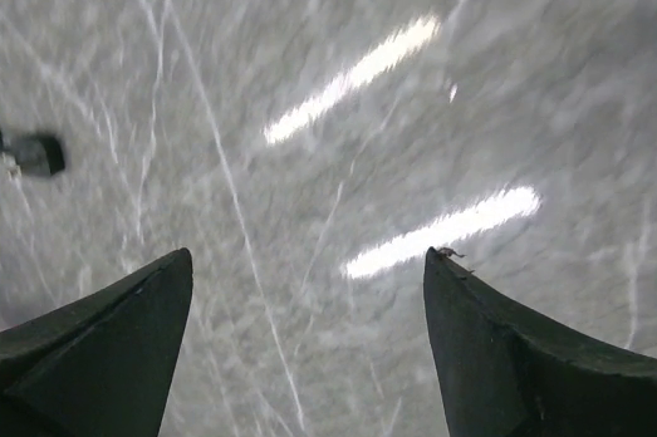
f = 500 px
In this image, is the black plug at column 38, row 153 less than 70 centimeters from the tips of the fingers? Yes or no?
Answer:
Yes.
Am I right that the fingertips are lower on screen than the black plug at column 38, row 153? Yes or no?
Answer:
Yes.
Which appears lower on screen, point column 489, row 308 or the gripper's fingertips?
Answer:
Point column 489, row 308.
